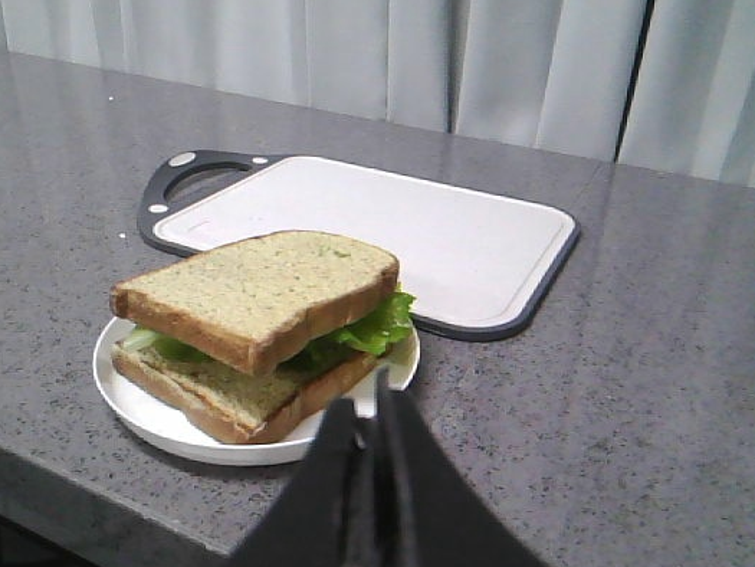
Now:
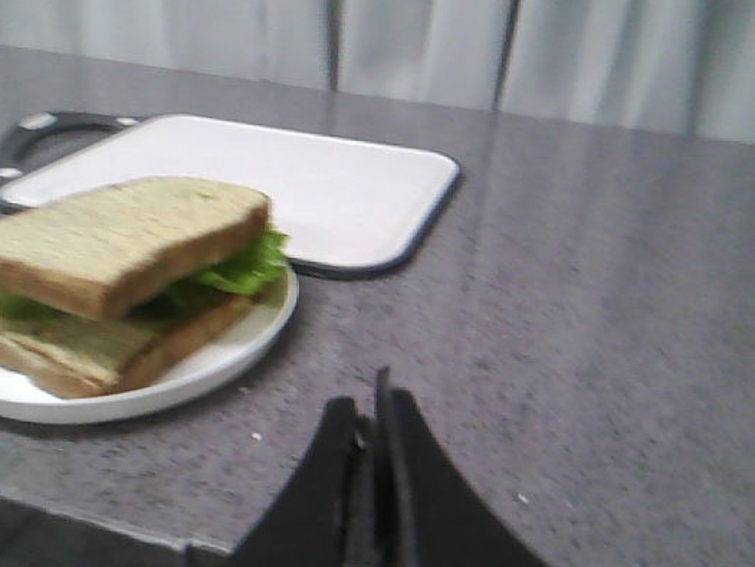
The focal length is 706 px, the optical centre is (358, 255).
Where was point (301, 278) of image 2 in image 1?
[421, 334]
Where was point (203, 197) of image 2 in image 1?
[338, 256]
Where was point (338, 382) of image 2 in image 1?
[460, 448]
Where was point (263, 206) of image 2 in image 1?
[393, 269]
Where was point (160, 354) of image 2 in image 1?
[299, 406]
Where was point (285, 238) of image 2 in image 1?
[411, 299]
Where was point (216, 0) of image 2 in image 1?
[344, 43]
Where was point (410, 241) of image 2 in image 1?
[529, 304]
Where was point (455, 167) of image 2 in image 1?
[573, 225]
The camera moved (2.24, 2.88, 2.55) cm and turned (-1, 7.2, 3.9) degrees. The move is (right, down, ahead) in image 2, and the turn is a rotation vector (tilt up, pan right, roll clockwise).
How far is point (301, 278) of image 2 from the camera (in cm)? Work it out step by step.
Match in image 1: (421, 334)
Lens distortion: small
Corrected for the turn = (421, 334) rotated by (1, -7.2, -3.9) degrees = (337, 320)
Disparity in y = 320 - 278 = 42 px
Pixels from centre = 320 - 255 = 65 px
Depth = (focal length * move down - pixels from centre * move ahead) / disparity = (706 * 2.88 - 65 * 2.55) / 42 = (2033.28 - 165.75) / 42 = 1867.53 / 42 = 44.5 cm
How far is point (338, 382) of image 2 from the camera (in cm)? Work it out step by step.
Match in image 1: (460, 448)
Lens distortion: small
Corrected for the turn = (460, 448) rotated by (1, -7.2, -3.9) degrees = (383, 428)
Disparity in y = 428 - 382 = 46 px
Pixels from centre = 428 - 255 = 173 px
Depth = (focal length * move down - pixels from centre * move ahead) / disparity = (706 * 2.88 - 173 * 2.55) / 46 = (2033.28 - 441.15) / 46 = 1592.13 / 46 = 34.6 cm
